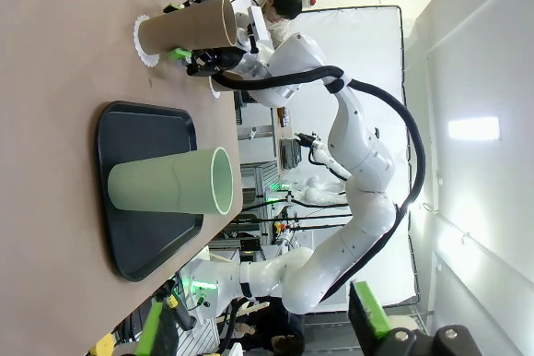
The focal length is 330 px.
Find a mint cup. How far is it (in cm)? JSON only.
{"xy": [165, 182], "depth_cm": 39.5}
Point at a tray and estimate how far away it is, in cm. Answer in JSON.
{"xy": [147, 124], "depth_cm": 54.3}
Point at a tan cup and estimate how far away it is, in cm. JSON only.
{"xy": [188, 28], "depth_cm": 48.8}
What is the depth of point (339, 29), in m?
3.236
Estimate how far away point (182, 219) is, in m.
0.671
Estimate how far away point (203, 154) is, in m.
0.399
